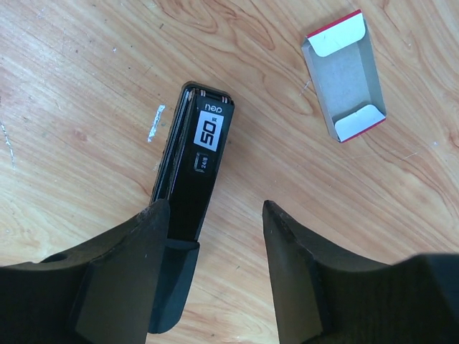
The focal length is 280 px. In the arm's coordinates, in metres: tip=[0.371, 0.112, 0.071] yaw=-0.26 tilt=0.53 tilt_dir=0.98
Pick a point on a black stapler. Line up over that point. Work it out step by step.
Black stapler: at (204, 155)
Spot straight below the gripper: (210, 191)
Error right in the image ≈ -0.003 m
Error up in the image ≈ 0.022 m
Image right, in the arm's axes = (cos(yaw), sin(yaw)) = (cos(-0.26), sin(-0.26)) = (0.966, -0.257)
Image up, in the arm's axes = (-sin(yaw), cos(yaw)) = (0.257, 0.966)
Move = error right * image right + error up * image up = -0.003 * (0.966, -0.257) + 0.022 * (0.257, 0.966) = (0.003, 0.022) m
Goal = tip + move = (0.371, 0.112) + (0.003, 0.022) = (0.374, 0.134) m
Distance to move = sqrt(0.003^2 + 0.022^2) = 0.022 m
Lined up to begin with (within 0.02 m)? 0.022 >= 0.02, so no
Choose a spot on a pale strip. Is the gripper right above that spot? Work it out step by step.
Pale strip: at (155, 122)
Spot straight below the gripper: (210, 191)
Error right in the image ≈ -0.030 m
Error up in the image ≈ 0.035 m
Image right, in the arm's axes = (cos(yaw), sin(yaw)) = (cos(-0.26), sin(-0.26)) = (0.966, -0.257)
Image up, in the arm's axes = (-sin(yaw), cos(yaw)) = (0.257, 0.966)
Move = error right * image right + error up * image up = -0.030 * (0.966, -0.257) + 0.035 * (0.257, 0.966) = (-0.020, 0.042) m
Goal = tip + move = (0.371, 0.112) + (-0.020, 0.042) = (0.351, 0.154) m
Distance to move = sqrt((-0.020)^2 + 0.042^2) = 0.047 m
Lined up (within 0.02 m)? 0.047 >= 0.02, so no
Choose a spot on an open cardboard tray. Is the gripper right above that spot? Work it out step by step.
Open cardboard tray: at (344, 74)
Spot straight below the gripper: (210, 191)
Error right in the image ≈ 0.098 m
Error up in the image ≈ 0.064 m
Image right, in the arm's axes = (cos(yaw), sin(yaw)) = (cos(-0.26), sin(-0.26)) = (0.966, -0.257)
Image up, in the arm's axes = (-sin(yaw), cos(yaw)) = (0.257, 0.966)
Move = error right * image right + error up * image up = 0.098 * (0.966, -0.257) + 0.064 * (0.257, 0.966) = (0.111, 0.037) m
Goal = tip + move = (0.371, 0.112) + (0.111, 0.037) = (0.482, 0.149) m
Distance to move = sqrt(0.111^2 + 0.037^2) = 0.117 m
Lined up (within 0.02 m)? 0.117 >= 0.02, so no
